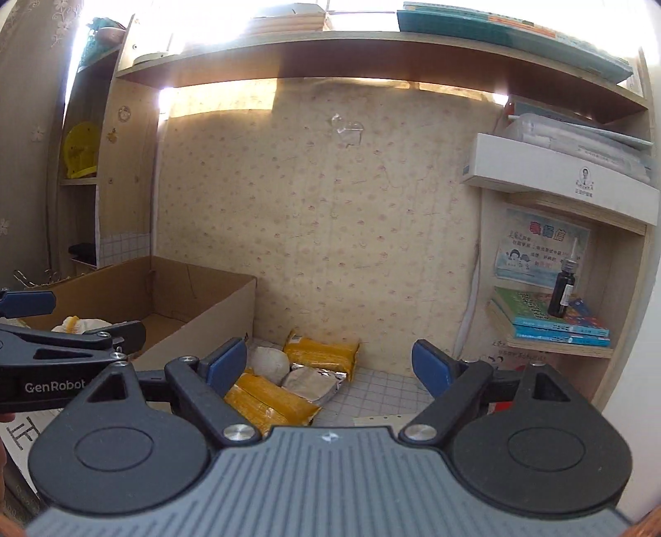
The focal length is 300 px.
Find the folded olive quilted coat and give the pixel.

not found

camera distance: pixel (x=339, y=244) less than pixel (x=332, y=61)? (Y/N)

N

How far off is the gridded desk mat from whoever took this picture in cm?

approx. 41.3 cm

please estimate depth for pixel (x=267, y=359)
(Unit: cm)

approx. 38.2 cm

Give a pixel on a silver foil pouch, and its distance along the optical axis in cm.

(x=316, y=382), 38.2 cm

